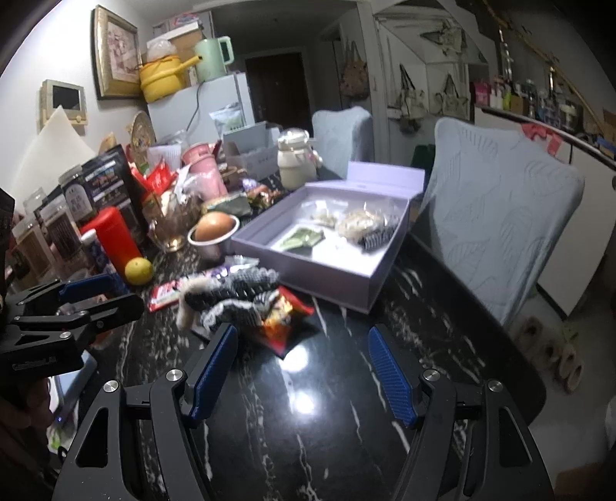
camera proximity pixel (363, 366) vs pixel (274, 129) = pixel (363, 366)
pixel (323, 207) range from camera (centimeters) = 43.8
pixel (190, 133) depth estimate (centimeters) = 92.3
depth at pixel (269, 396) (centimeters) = 21.0
